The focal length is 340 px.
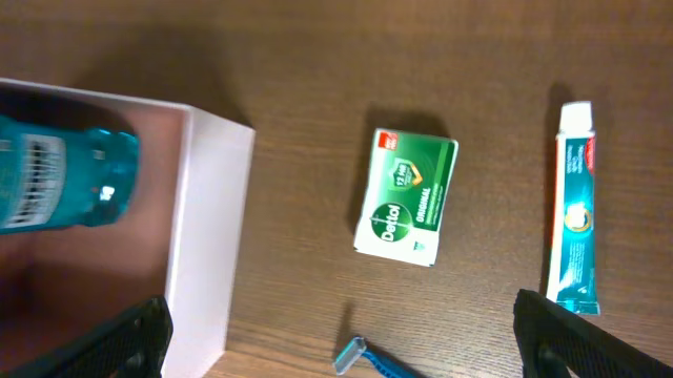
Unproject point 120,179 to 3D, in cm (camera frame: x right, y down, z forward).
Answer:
(-16.6, -0.7, 26.4)

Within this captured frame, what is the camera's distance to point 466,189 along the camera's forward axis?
25.4 centimetres

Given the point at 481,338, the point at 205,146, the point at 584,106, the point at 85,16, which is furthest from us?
the point at 85,16

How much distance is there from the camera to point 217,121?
0.21 metres

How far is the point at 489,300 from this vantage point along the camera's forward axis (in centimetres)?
25.3

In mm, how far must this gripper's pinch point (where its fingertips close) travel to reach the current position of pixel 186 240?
131

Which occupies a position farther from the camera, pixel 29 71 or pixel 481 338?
pixel 29 71

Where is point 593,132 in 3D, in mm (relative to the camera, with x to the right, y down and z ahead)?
(171, -36, 222)

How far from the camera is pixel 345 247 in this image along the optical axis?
269mm

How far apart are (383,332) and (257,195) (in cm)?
14.7

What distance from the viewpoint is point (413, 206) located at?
0.23m

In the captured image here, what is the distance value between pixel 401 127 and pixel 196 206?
15.6 centimetres

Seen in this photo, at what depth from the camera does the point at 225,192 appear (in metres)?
0.24

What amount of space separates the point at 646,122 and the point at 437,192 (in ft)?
0.51

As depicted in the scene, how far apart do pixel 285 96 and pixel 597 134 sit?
0.23 meters

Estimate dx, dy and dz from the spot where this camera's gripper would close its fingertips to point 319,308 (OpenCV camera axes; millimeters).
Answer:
(-11, 62, 178)

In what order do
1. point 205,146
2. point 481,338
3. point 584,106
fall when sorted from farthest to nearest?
point 481,338
point 584,106
point 205,146

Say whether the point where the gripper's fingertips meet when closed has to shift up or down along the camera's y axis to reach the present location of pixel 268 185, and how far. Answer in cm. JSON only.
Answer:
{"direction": "up", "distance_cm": 3.7}

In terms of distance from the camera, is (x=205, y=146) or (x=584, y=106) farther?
(x=584, y=106)

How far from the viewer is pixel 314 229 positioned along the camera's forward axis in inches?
10.70

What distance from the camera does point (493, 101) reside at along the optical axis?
0.821 ft

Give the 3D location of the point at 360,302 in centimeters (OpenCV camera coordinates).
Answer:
(2.1, 9.1, 26.8)

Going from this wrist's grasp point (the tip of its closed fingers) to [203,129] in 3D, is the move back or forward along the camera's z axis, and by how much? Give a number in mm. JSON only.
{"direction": "forward", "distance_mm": 102}

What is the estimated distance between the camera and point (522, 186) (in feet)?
0.81

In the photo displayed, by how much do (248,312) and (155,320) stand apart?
208mm

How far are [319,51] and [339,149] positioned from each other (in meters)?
0.08

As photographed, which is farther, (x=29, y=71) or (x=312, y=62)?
(x=29, y=71)
